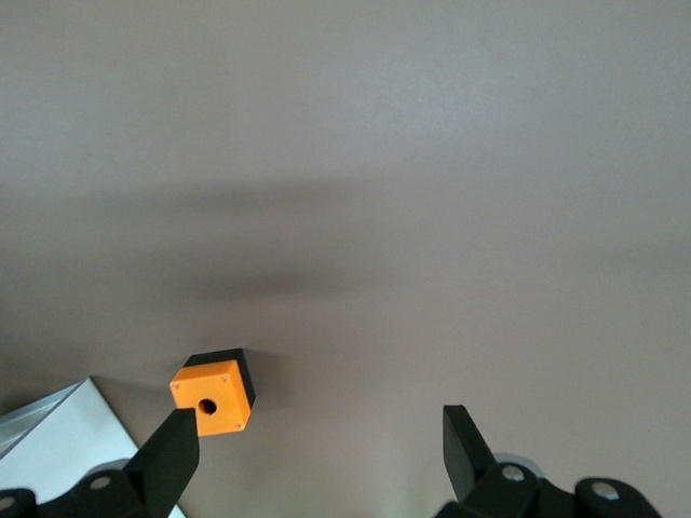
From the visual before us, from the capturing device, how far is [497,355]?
1.737ft

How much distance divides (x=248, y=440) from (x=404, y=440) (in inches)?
8.44

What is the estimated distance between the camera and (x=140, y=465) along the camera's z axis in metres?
0.12

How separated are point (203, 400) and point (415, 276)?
29.3 cm

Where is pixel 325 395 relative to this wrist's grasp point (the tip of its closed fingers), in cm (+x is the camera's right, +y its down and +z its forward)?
(-1.9, 11.9, 38.8)

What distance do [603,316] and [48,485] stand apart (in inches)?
25.83

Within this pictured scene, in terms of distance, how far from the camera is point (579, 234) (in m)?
0.48

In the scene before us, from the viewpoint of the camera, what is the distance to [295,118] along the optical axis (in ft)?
1.49

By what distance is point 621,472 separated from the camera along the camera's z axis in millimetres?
577

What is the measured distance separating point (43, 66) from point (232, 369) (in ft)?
1.28

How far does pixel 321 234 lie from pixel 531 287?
0.857 ft

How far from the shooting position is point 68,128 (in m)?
0.46

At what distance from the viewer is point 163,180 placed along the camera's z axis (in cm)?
47.6

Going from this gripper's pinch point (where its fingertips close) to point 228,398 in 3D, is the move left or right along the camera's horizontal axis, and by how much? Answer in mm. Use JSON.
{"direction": "left", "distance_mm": 129}

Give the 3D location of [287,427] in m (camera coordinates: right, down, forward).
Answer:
(-0.082, 0.228, 0.568)

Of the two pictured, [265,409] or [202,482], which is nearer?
[265,409]

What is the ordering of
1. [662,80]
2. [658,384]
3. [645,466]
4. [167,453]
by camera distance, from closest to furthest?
[167,453], [662,80], [658,384], [645,466]

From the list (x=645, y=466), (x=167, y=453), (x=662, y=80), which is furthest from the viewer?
(x=645, y=466)

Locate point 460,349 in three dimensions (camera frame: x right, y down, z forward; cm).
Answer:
(14.2, 11.2, 52.8)

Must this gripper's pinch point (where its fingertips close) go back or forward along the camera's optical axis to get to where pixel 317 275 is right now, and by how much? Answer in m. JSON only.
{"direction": "forward", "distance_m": 0.341}

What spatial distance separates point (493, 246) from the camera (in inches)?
19.27

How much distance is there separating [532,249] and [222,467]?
51.0cm

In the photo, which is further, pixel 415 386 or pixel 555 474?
pixel 555 474

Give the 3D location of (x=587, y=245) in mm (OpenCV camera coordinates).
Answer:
(281, -18, 486)

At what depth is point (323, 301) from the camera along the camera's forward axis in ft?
1.69

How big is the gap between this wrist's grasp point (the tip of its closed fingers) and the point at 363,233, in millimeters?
339

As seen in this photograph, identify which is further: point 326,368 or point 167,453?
point 326,368
